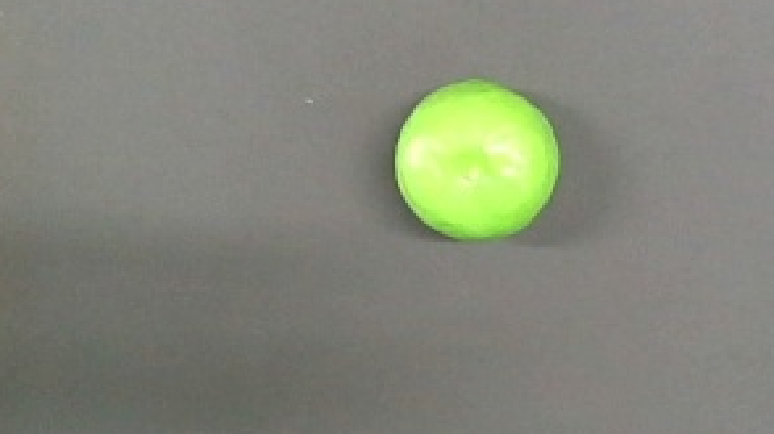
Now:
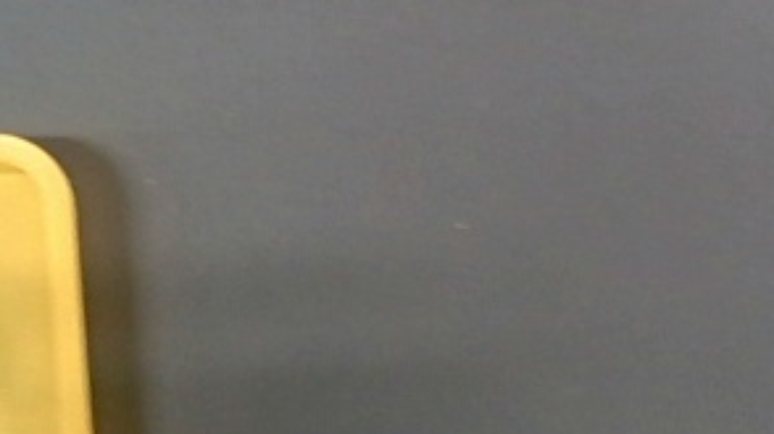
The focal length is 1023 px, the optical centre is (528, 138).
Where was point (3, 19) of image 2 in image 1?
out of view
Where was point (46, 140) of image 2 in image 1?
out of view
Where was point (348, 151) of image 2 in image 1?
[204, 10]
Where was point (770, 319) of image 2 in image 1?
[601, 234]
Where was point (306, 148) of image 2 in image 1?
[162, 1]
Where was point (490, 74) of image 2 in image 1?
out of view
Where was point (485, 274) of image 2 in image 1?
[326, 153]
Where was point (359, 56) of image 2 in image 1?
out of view
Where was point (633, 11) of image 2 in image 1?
out of view
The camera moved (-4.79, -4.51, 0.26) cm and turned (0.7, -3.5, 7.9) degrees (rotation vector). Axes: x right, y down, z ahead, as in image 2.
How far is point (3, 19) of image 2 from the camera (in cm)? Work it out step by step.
Same point in image 1: out of view, so can't triangulate
Depth ≈ 52.7 cm
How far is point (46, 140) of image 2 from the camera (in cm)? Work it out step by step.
Same point in image 1: out of view, so can't triangulate
Depth ≈ 53.4 cm
